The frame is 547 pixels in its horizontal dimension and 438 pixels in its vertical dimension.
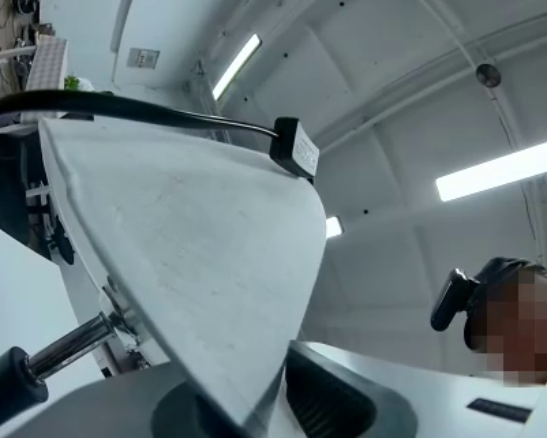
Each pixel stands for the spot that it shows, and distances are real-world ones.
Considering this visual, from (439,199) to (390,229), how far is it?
0.702 m

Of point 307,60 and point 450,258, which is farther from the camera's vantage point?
point 307,60

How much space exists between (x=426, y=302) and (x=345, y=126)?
2.543 m

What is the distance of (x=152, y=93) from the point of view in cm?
362.0

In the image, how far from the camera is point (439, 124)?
5.790 feet

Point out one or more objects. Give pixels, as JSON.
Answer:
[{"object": "shade", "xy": [194, 254]}]

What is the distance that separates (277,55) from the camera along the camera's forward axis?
2.784 meters

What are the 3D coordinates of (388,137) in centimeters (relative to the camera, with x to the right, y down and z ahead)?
(133.8, -98.6, 218.5)

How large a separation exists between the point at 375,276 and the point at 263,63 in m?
3.743

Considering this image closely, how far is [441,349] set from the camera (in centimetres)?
209.5

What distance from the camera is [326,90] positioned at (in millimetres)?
2479

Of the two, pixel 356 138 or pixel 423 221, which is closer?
pixel 423 221

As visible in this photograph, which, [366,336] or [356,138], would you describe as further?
[366,336]

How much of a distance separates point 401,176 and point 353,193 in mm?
656

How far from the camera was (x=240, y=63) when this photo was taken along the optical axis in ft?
8.259

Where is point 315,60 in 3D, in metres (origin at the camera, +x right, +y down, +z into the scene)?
(0.565, -2.177, 2.450)

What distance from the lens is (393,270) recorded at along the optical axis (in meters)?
2.498

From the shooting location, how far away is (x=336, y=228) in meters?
2.102
